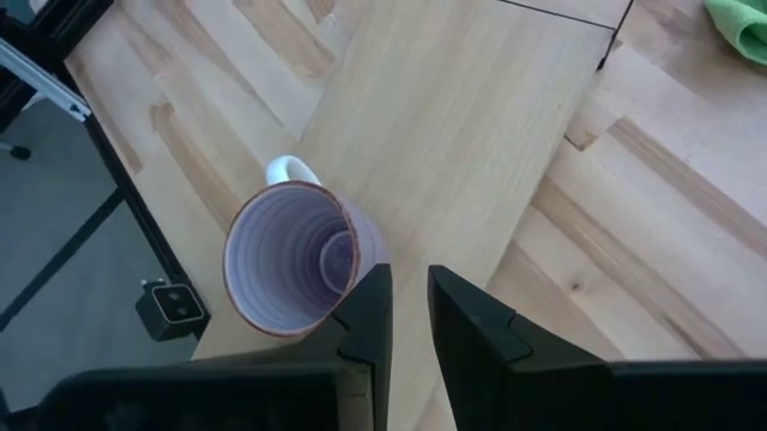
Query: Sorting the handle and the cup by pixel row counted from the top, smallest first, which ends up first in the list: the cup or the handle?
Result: the handle
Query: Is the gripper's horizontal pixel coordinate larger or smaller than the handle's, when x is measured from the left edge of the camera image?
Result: larger
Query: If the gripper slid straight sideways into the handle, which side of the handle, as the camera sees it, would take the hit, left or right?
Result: right
